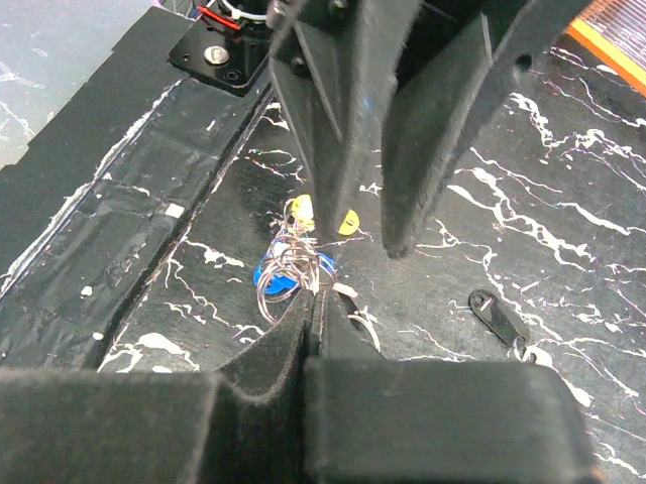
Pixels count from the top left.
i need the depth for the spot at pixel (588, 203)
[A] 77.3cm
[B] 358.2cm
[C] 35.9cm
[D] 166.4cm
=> [C] 35.9cm
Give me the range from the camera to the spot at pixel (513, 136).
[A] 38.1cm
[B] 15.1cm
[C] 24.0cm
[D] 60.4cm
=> [A] 38.1cm
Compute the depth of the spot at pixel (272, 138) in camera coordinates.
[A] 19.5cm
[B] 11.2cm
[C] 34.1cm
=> [C] 34.1cm
